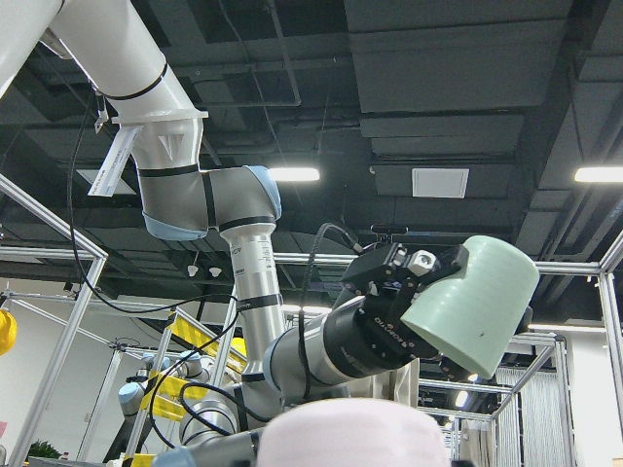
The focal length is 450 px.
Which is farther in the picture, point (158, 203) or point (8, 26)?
point (158, 203)

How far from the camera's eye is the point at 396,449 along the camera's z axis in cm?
15.9

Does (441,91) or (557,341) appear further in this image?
(441,91)

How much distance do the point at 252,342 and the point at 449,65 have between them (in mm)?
2699

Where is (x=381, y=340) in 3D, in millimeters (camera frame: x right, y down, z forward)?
(66, 104, 431)

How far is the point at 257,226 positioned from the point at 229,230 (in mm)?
55

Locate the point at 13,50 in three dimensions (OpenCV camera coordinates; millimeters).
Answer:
(-333, -202, 497)

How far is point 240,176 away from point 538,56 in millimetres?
2647

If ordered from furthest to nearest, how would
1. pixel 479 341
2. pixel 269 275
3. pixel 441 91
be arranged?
pixel 441 91, pixel 269 275, pixel 479 341

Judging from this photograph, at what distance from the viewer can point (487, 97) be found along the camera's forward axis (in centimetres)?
313.9

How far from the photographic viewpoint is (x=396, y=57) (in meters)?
2.944

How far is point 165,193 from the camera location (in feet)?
2.707

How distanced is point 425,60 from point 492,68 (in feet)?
1.411

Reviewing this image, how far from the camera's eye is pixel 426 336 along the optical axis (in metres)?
0.355

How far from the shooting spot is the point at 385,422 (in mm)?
165

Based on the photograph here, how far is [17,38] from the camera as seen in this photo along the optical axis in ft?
1.641

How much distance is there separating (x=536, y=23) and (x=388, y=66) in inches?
35.32

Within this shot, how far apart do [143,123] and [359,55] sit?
2480 mm

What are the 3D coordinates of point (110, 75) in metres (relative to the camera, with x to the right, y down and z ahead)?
(-0.313, -0.243, 0.695)

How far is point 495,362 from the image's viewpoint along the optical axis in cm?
33.5

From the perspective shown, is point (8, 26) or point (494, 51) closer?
point (8, 26)

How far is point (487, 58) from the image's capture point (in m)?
2.855

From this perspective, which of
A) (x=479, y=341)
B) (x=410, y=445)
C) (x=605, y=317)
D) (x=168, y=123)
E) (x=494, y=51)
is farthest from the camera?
(x=494, y=51)
